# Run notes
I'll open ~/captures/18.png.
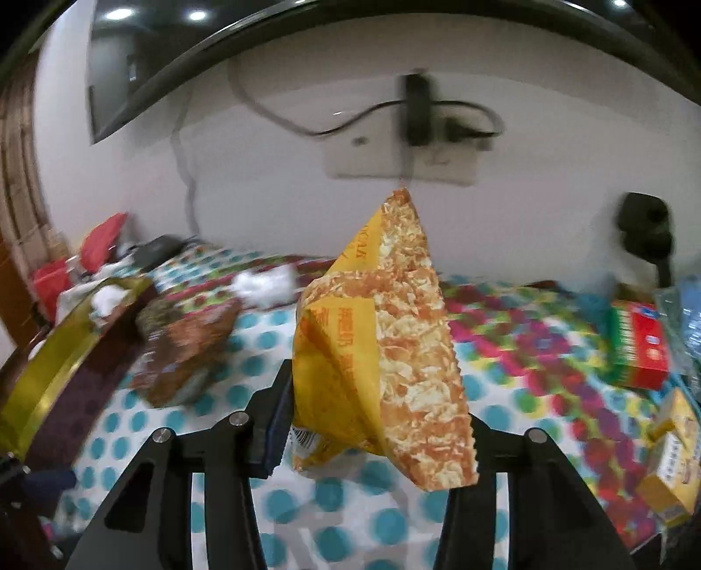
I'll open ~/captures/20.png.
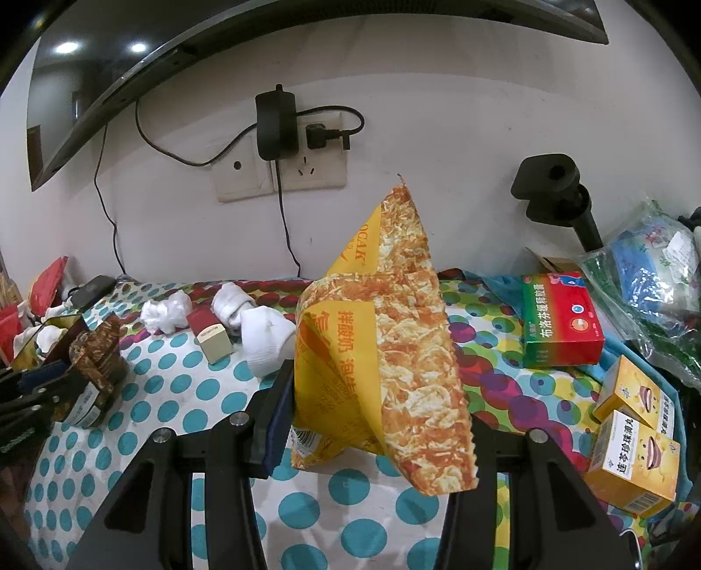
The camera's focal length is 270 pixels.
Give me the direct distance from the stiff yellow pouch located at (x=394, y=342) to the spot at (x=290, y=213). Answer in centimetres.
Approx. 26.9 cm.
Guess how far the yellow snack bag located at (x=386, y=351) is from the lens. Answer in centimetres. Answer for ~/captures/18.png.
Approx. 7.3 cm.
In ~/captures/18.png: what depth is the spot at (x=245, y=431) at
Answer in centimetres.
Approx. 7.1 cm.
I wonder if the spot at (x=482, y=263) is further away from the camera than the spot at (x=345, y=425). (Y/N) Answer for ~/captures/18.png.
Y.
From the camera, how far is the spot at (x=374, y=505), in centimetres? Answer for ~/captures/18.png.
Approx. 12.6 cm.
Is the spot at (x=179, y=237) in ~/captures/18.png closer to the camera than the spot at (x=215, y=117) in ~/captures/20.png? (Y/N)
N.
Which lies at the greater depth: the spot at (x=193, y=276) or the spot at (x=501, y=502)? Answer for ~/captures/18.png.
The spot at (x=193, y=276).
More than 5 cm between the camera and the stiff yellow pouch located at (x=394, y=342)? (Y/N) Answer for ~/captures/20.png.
Y.
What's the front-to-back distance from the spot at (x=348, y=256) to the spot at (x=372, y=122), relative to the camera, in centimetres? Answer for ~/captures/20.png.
Approx. 13.8 cm.
